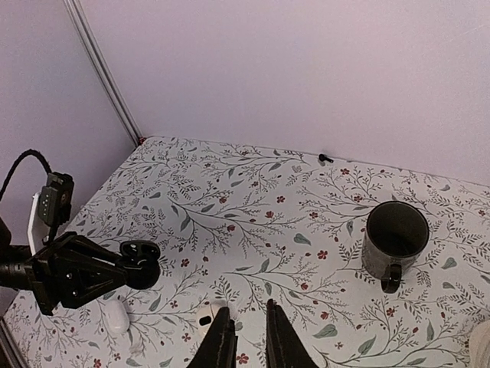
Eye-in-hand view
You're trying to reach the mug. Move left or right?
right

How far in front of the tool tip does the mug sit along the gripper's axis, ignoring sideways offset, in mm? Leave out the unit.
219

